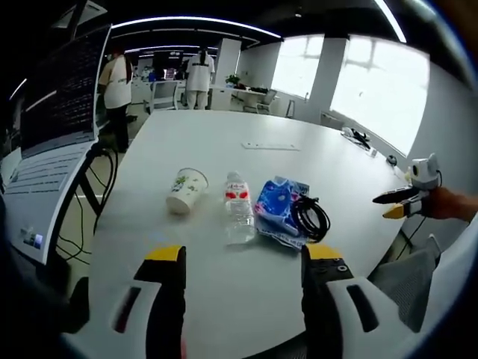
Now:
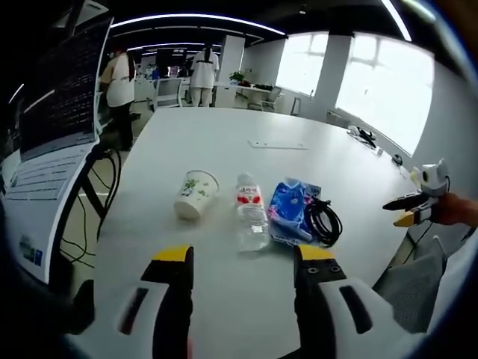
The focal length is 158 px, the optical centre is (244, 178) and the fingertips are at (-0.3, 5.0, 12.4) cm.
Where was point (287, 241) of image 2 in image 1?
[272, 235]
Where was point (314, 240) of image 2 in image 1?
[301, 235]
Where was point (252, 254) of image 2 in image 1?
[239, 247]
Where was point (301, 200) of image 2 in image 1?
[288, 196]
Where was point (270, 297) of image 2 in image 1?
[257, 289]
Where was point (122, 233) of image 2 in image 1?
[118, 228]
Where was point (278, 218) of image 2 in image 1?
[265, 213]
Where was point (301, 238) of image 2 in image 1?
[287, 233]
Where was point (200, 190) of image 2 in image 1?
[189, 186]
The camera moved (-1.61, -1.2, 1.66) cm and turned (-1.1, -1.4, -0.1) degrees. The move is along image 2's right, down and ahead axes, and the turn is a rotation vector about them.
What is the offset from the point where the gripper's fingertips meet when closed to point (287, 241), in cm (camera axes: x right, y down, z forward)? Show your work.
Same point in image 1: (272, 235)
Lens distortion: too large to triangulate
Estimated depth ≈ 24.8 cm
Right of the camera ≈ 7.4 cm
Down from the camera ≈ 10.8 cm
From the fingertips = (right, down, depth) − fingertips = (7.4, 10.8, 24.8) − (-0.3, 5.0, 12.4) = (7.7, 5.8, 12.4) cm
Between the fingers? no
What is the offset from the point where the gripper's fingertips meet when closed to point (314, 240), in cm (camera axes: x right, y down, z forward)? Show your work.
Same point in image 1: (301, 235)
Lens distortion: too large to triangulate
Estimated depth ≈ 27.8 cm
Right of the camera ≈ 14.3 cm
Down from the camera ≈ 12.5 cm
From the fingertips = (right, down, depth) − fingertips = (14.3, 12.5, 27.8) − (-0.3, 5.0, 12.4) = (14.6, 7.5, 15.4) cm
Between the fingers? no
